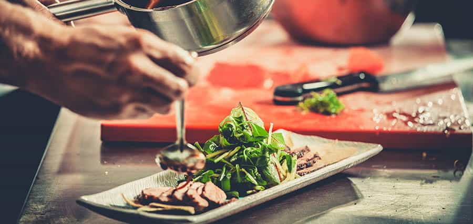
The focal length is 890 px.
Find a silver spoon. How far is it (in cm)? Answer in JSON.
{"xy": [181, 149], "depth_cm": 104.3}
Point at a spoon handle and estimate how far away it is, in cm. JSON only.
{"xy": [180, 123], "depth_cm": 101.4}
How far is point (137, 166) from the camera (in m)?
1.331
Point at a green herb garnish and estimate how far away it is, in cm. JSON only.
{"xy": [246, 156], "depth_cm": 116.6}
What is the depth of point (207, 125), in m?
1.441
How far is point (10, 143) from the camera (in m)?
1.390
